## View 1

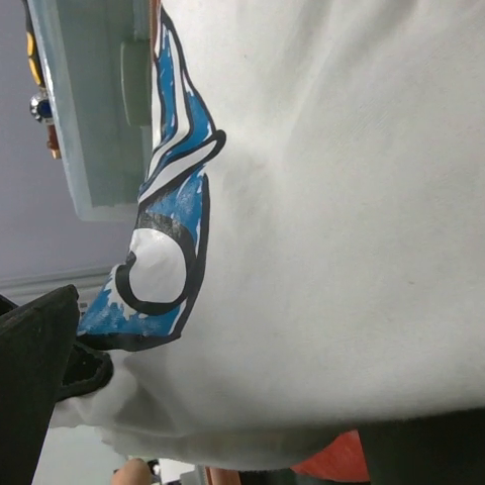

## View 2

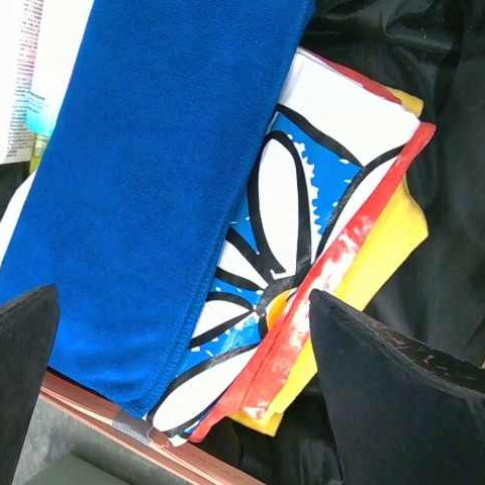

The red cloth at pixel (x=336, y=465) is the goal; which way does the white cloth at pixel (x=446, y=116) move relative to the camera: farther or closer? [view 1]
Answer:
Farther.
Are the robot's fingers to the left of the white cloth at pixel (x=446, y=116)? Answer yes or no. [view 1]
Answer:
Yes.
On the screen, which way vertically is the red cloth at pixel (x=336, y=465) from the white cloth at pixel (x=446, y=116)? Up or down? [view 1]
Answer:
Down.
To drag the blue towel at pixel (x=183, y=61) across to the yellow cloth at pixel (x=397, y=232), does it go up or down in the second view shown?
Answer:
Down.
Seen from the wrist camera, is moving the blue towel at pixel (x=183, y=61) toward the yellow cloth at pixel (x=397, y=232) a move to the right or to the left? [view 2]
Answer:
Right.
